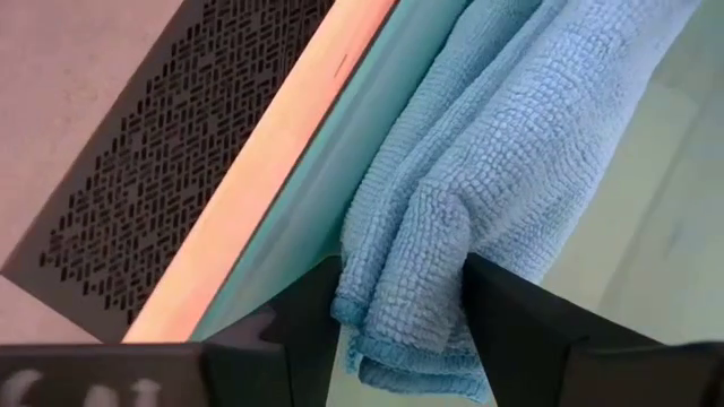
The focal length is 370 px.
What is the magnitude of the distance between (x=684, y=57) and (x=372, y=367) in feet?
0.505

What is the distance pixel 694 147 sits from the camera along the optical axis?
0.128m

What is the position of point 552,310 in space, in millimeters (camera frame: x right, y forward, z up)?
(35, 69, -19)

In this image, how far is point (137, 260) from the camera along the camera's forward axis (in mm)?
391

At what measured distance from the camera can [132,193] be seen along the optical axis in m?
0.405

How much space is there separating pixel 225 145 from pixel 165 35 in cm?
15.6

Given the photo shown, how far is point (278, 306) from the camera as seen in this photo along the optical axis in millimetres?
71

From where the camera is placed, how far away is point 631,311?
0.122m

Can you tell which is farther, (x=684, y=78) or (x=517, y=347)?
(x=684, y=78)

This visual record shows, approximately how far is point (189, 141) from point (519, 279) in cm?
41.5

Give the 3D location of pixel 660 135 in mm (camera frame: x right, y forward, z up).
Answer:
(105, 129, 26)

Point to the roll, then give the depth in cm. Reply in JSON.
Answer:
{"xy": [498, 136], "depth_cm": 9.7}

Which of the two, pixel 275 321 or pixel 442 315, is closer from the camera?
pixel 275 321

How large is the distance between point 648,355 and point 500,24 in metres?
0.123

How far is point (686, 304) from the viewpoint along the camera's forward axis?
0.122 metres

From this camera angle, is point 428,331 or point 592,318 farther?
point 428,331

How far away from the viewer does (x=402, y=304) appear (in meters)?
0.091

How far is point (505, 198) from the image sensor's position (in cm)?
9.6
